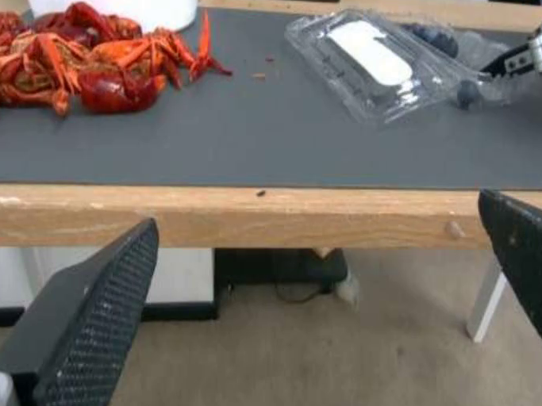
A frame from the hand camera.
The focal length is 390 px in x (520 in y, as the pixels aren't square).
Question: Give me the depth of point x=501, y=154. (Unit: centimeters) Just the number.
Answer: 29.8

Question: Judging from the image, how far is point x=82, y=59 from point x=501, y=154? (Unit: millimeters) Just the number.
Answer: 352

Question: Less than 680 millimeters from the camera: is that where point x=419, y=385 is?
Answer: no

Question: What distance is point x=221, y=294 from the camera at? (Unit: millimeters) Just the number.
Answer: 1252

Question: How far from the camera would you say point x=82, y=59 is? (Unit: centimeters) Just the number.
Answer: 33.1

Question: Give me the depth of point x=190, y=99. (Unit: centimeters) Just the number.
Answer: 32.6

